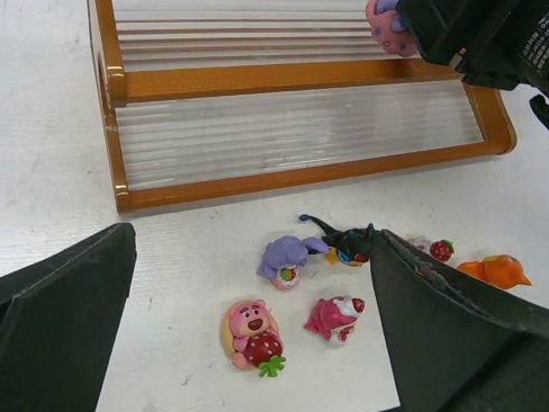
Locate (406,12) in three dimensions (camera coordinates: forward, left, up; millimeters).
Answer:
(323, -98, 143)

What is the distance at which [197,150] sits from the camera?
1.498ft

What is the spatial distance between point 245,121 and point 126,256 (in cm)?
36.0

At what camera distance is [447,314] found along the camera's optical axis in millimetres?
89

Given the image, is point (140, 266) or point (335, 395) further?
point (335, 395)

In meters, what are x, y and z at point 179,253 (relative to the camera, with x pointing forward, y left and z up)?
(0.425, 0.091, -0.046)

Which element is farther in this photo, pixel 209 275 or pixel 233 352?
pixel 209 275

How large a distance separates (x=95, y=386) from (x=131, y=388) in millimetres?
296

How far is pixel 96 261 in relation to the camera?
0.116 metres

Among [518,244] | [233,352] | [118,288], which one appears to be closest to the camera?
[118,288]

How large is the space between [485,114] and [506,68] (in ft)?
1.102

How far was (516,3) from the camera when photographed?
24.2cm

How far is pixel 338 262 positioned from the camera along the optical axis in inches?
18.81

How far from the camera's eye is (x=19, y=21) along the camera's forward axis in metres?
0.428

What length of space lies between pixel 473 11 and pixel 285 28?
300mm

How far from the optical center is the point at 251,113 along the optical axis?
1.600 feet

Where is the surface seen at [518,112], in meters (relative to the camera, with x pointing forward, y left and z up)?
(0.629, -0.348, 0.134)

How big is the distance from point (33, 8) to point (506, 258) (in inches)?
22.17

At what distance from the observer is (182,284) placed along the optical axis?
0.419 m

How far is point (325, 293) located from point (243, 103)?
224 millimetres

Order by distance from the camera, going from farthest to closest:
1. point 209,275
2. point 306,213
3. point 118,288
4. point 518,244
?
point 518,244 → point 306,213 → point 209,275 → point 118,288

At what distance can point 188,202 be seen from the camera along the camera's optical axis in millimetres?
440

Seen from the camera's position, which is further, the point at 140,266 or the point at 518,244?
the point at 518,244
